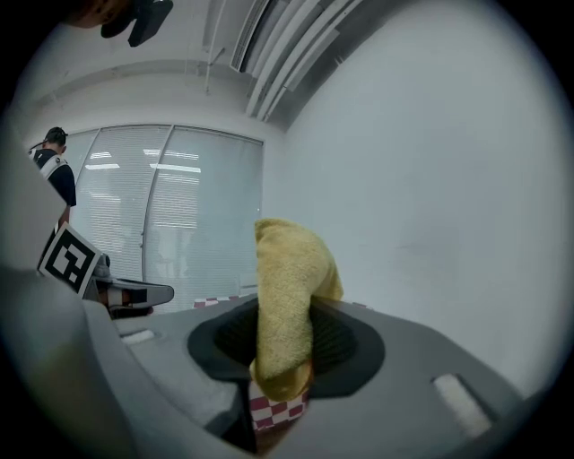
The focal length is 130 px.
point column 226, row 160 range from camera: 1.22 meters
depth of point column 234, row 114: 1.29 meters
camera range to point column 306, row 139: 1.15 meters
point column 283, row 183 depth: 1.46 meters
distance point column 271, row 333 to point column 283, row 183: 1.50 meters
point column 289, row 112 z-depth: 1.54 meters
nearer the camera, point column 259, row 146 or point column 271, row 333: Point column 271, row 333
